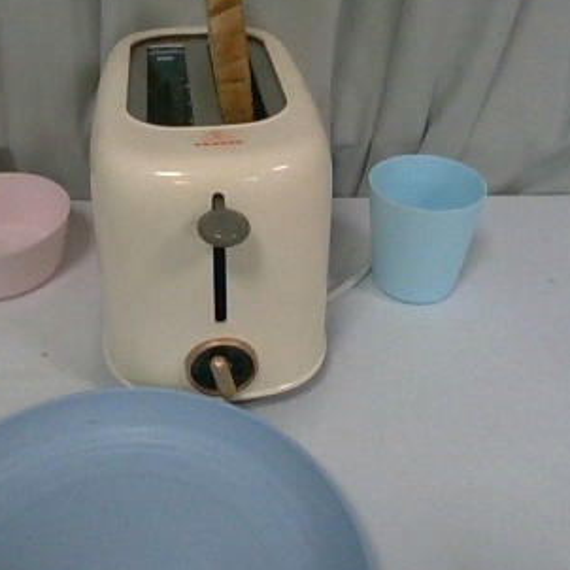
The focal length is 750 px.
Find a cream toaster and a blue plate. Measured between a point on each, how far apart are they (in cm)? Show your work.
Cream toaster: at (214, 210), depth ≈ 35.6 cm
Blue plate: at (146, 512), depth ≈ 37.0 cm
Difference in the image plane ≈ 15.3 cm
Depth difference = 37.0 - 35.6 = 1.4 cm
Total distance = √(difference in the image plane² + depth difference²) = √(15.3² + 1.4²) = 15.4 cm
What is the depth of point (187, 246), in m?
0.373
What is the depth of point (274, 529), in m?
0.357
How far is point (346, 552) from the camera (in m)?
0.332
